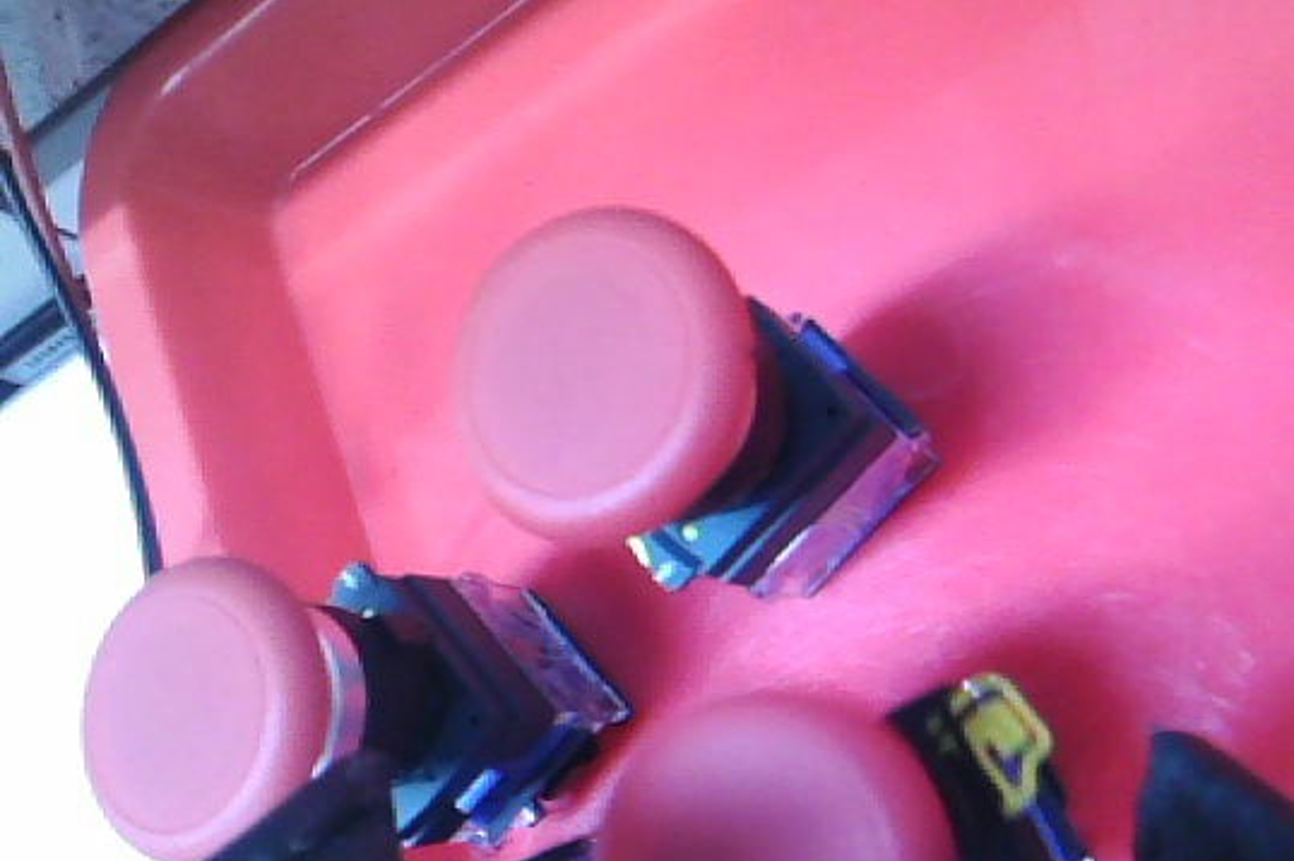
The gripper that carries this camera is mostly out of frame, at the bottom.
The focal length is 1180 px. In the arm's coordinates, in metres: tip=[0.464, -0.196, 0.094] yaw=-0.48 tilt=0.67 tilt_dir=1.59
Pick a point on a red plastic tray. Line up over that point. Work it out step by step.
Red plastic tray: at (1179, 232)
Spot straight below the gripper: (792, 835)
Error right in the image ~ 0.040 m
Error up in the image ~ 0.087 m
Image right, in the arm's axes = (cos(yaw), sin(yaw)) = (cos(-0.48), sin(-0.48)) = (0.887, -0.462)
Image up, in the arm's axes = (-sin(yaw), cos(yaw)) = (0.462, 0.887)
Move = error right * image right + error up * image up = 0.040 * (0.887, -0.462) + 0.087 * (0.462, 0.887) = (0.076, 0.059) m
Target = tip + move = (0.464, -0.196) + (0.076, 0.059) = (0.540, -0.137) m
Length of the move = sqrt(0.076**2 + 0.059**2) = 0.096 m
Lined up already (within 0.02 m)? 0.096 >= 0.02, so no
